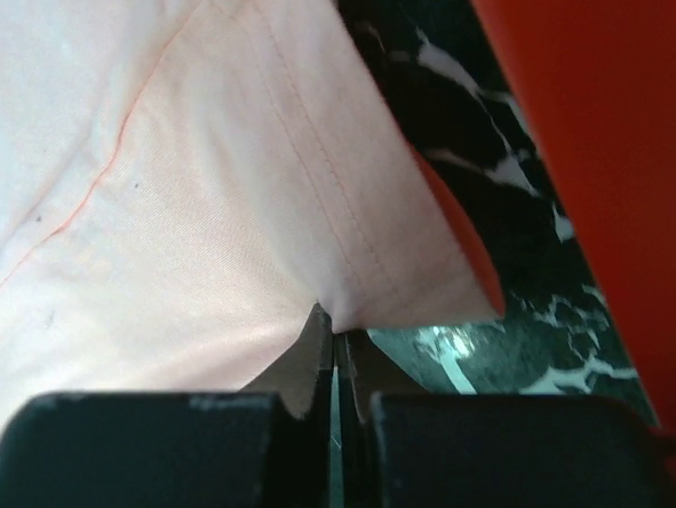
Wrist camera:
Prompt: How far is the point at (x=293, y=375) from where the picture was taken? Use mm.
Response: Around 87 millimeters.

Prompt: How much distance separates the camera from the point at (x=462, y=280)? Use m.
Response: The depth is 0.128 meters.

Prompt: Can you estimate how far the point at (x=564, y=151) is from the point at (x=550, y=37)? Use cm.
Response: I'd say 2.3 centimeters.

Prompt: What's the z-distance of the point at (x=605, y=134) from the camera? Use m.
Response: It's 0.089 meters away.

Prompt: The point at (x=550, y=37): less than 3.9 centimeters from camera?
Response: No.

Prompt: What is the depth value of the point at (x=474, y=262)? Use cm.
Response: 12.5 centimeters or so.

